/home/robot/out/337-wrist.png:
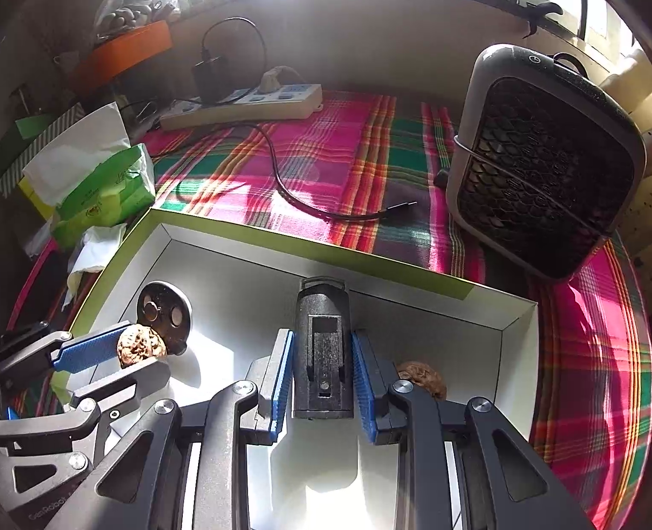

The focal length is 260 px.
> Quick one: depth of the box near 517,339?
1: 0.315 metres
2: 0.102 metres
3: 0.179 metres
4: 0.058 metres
2
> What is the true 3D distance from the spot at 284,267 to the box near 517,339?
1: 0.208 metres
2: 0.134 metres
2
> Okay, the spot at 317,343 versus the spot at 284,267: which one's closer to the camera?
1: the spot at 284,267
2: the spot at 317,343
2
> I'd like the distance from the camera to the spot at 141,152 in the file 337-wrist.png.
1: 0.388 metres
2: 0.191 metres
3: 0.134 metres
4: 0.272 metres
2
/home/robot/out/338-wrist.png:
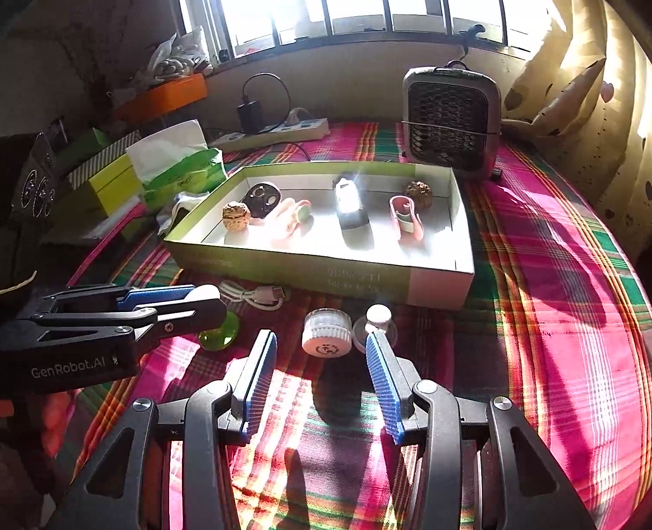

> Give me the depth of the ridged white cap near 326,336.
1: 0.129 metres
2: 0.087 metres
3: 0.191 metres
1
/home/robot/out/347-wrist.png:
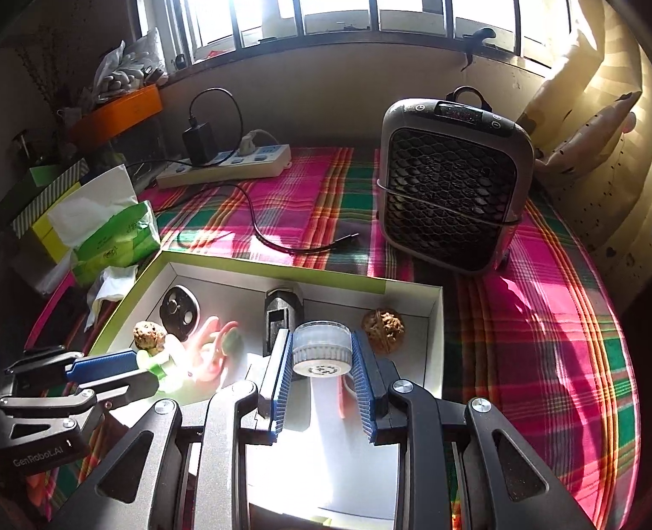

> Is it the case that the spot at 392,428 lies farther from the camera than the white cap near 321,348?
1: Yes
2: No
2
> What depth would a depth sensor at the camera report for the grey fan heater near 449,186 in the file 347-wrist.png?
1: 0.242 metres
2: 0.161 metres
2
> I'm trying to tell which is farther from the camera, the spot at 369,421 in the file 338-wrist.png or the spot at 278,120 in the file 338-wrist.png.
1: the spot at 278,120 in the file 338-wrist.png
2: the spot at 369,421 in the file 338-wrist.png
1
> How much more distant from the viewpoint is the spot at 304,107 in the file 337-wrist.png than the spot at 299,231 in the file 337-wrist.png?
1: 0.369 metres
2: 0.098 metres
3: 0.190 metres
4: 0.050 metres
2
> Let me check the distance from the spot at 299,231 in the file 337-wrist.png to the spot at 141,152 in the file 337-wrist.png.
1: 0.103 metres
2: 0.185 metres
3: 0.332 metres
2
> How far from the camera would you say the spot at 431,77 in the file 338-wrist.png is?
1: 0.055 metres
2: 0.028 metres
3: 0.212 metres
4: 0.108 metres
3
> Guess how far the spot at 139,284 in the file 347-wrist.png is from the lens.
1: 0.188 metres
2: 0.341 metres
1
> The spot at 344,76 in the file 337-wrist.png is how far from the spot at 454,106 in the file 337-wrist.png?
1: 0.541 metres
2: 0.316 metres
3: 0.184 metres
3
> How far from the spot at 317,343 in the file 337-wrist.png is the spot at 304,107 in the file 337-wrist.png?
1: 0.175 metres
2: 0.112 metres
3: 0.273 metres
3
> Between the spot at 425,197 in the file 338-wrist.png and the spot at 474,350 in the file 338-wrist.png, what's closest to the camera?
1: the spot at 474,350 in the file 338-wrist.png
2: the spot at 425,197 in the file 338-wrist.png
1
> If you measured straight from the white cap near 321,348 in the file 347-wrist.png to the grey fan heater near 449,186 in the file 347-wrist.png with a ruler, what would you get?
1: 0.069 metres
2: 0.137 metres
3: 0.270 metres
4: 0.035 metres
2
